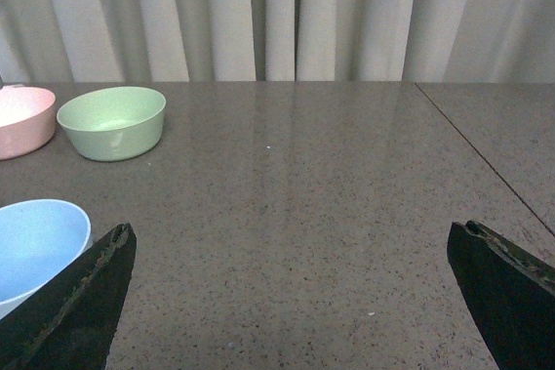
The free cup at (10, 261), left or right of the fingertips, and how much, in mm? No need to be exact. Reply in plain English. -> 155 mm to the left, more or less.
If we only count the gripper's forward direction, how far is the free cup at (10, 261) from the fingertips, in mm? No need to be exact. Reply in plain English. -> Estimated 92 mm.
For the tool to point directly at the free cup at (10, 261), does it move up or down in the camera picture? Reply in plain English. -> Needs to go down.
